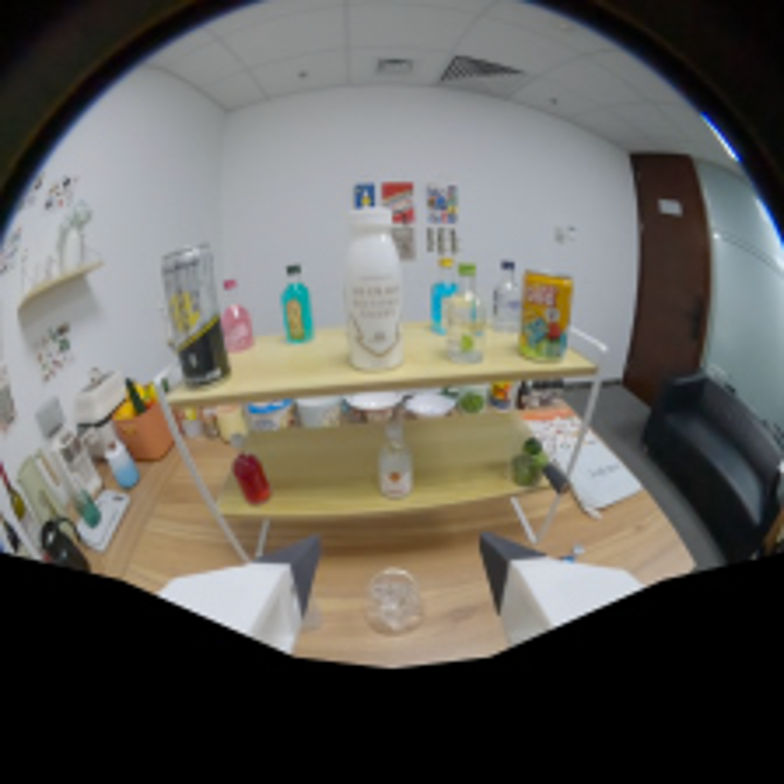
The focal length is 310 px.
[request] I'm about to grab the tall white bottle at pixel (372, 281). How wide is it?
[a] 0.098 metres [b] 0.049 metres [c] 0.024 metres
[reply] b
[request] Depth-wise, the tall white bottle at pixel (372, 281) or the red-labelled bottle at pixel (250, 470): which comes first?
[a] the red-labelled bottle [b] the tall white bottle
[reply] b
